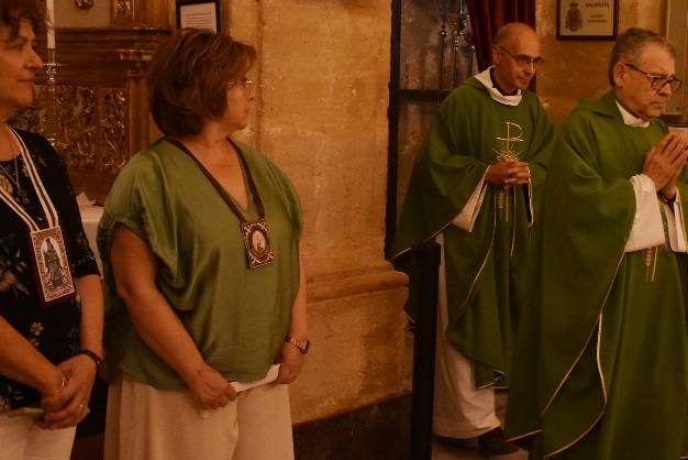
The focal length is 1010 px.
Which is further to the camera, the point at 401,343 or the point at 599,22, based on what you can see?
the point at 599,22

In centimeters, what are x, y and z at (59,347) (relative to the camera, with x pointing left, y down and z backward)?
(60, 25, -223)

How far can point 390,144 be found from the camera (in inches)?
255

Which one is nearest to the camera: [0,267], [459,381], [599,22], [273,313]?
[0,267]

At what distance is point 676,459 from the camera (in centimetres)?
339

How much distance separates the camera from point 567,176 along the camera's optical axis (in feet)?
11.2

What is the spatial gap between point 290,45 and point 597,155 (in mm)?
1117

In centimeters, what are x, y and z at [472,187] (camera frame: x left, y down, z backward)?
(-55, -18, -431)

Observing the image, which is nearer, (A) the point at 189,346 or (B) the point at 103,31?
(A) the point at 189,346

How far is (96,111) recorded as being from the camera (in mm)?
3649

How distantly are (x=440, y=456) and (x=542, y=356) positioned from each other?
1.15m

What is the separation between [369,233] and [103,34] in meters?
1.16

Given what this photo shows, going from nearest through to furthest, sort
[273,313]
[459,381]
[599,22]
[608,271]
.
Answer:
1. [273,313]
2. [608,271]
3. [459,381]
4. [599,22]

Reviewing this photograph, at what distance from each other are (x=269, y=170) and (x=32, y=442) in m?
0.90

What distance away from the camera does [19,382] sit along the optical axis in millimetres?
2140

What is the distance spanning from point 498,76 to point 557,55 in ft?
4.47

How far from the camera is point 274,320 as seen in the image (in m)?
2.63

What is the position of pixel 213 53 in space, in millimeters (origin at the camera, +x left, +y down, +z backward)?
(316, -432, -2503)

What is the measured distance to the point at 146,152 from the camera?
8.36 ft

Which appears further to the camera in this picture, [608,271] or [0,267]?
[608,271]

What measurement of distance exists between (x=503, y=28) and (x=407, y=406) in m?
1.77

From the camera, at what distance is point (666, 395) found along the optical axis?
3.40m

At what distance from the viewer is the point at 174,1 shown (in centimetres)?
346
